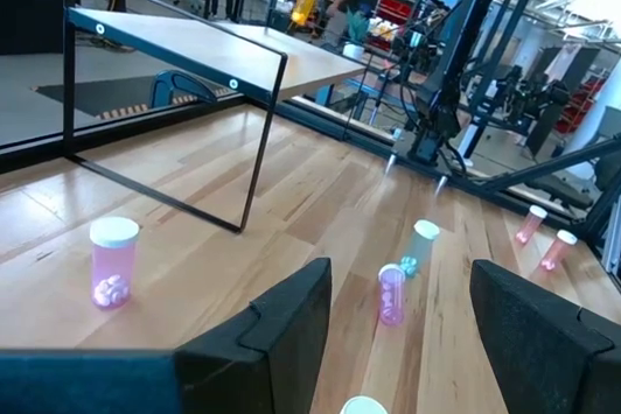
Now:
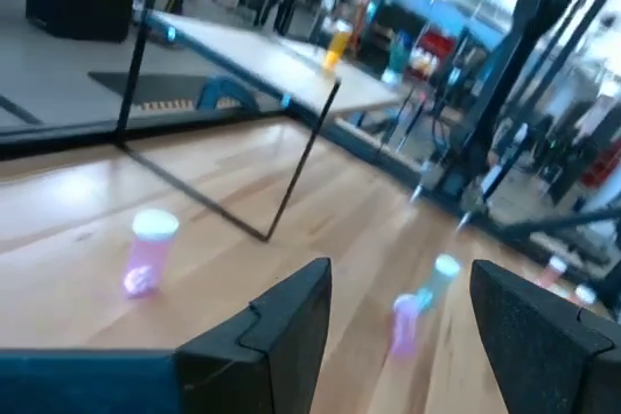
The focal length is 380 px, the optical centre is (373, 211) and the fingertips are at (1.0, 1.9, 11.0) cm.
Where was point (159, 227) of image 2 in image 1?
[119, 235]
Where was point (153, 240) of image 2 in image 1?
[114, 249]
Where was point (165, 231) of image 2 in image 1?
[124, 238]
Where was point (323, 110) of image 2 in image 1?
[274, 89]
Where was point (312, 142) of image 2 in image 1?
[268, 126]
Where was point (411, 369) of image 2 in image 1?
[402, 335]
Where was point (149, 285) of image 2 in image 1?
[121, 294]
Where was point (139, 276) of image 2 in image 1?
[109, 287]
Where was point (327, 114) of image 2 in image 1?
[279, 94]
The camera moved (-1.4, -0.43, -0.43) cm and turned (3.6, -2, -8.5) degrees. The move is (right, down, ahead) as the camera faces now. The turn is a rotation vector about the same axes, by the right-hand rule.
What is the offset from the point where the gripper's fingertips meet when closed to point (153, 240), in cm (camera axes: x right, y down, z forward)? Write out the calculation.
Same point in image 1: (114, 249)
Lens distortion: small
With the camera's turn undone = (114, 249) rotated by (-3.6, 2, 8.5) degrees = (127, 235)
Parallax in x = 127 − 153 = -26 px
Pixels from centre = 127 − 373 = -246 px
Depth = (focal length × move right − pixels from centre × move ahead) / parallax = (380 × (-1.4) − (-246) × (-0.43)) / (-26) = (-532 − 105.78) / (-26) = -637.78 / (-26) = 24.5 cm
Right of the camera = (x − centre x) × depth / focal length = (153 − 373) × 24.5 / 380 = -14.2 cm
Down from the camera = (y − centre y) × depth / focal length = (240 − 211) × 24.5 / 380 = 1.9 cm
From the fingertips = (right, down, depth) − fingertips = (-14.2, 1.9, 24.5) − (1.0, 1.9, 11.0) = (-15.2, 0.0, 13.5) cm
Is that point where the fingertips would close? no
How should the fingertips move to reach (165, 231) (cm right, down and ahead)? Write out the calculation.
Same point in image 1: (124, 238)
Lens distortion: small
With the camera's turn undone = (124, 238) rotated by (-3.6, 2, 8.5) degrees = (139, 226)
Parallax in x = 139 − 165 = -26 px
Pixels from centre = 139 − 373 = -234 px
Depth = (focal length × move right − pixels from centre × move ahead) / parallax = (380 × (-1.4) − (-234) × (-0.43)) / (-26) = (-532 − 100.62) / (-26) = -632.62 / (-26) = 24.3 cm
Right of the camera ≈ -13.5 cm
Down from the camera ≈ 1.3 cm
From the fingertips = (right, down, depth) − fingertips = (-13.5, 1.3, 24.3) − (1.0, 1.9, 11.0) = (-14.5, -0.6, 13.3) cm
Is that point where the fingertips would close? no
